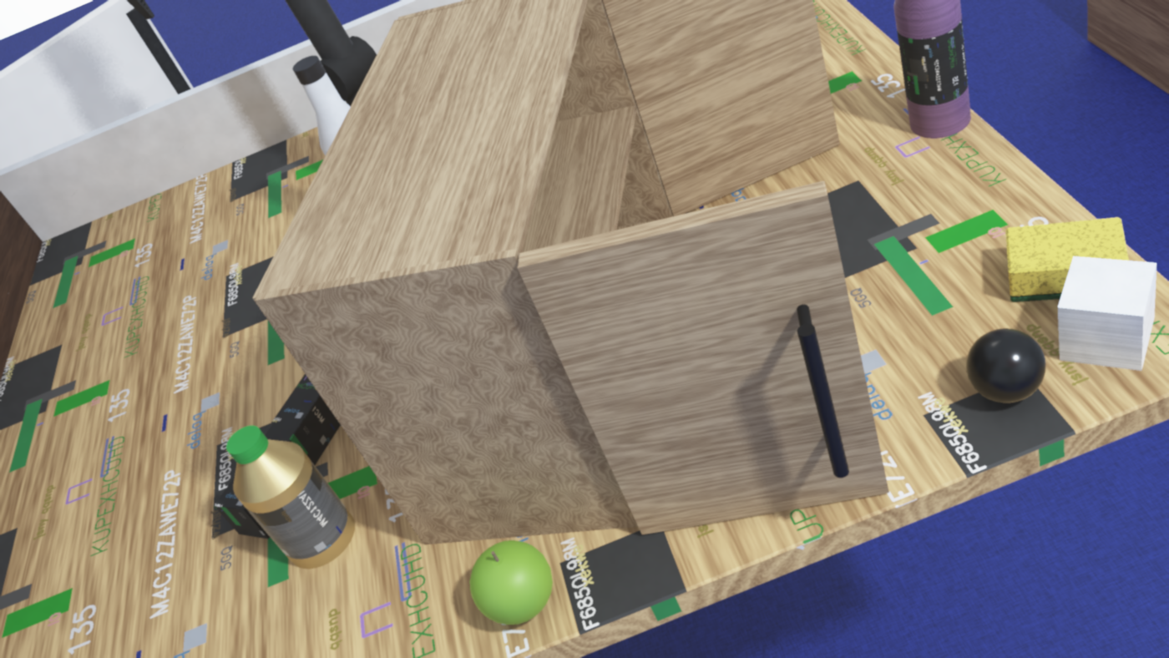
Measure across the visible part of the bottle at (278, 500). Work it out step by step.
Real span ≈ 6.3 cm
Edges: (255, 520), (316, 469)
Span in the image = √((316 − 255)² + (520 − 469)²) = 80 px
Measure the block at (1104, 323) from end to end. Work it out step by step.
Real span ≈ 8.1 cm
Edges: (1100, 365), (1111, 259)
Span in the image = √((1111 − 1100)² + (365 − 259)²) = 107 px
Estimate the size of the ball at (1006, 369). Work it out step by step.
Real span ≈ 5.5 cm
Edges: (1006, 328), (1006, 402)
Span in the image = 402 − 328 = 74 px
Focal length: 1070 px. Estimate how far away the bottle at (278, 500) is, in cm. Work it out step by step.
Depth = focal length × real span / span in the image = 1070 × 6.3 / 80 = 84.3 cm
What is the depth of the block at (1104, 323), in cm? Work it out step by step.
Depth = focal length × real span / span in the image = 1070 × 8.1 / 107 = 81.0 cm
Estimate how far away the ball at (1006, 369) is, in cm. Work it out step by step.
Depth = focal length × real span / span in the image = 1070 × 5.5 / 74 = 79.5 cm
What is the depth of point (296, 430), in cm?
100.2
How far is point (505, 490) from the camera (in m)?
0.842
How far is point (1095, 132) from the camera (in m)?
2.154
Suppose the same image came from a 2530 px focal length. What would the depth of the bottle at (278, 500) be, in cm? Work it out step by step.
Depth = focal length × real span / span in the image = 2530 × 6.3 / 80 = 199.2 cm
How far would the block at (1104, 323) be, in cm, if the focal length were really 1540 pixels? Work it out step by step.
Depth = focal length × real span / span in the image = 1540 × 8.1 / 107 = 116.6 cm
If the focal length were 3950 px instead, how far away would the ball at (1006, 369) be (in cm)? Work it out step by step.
Depth = focal length × real span / span in the image = 3950 × 5.5 / 74 = 293.6 cm
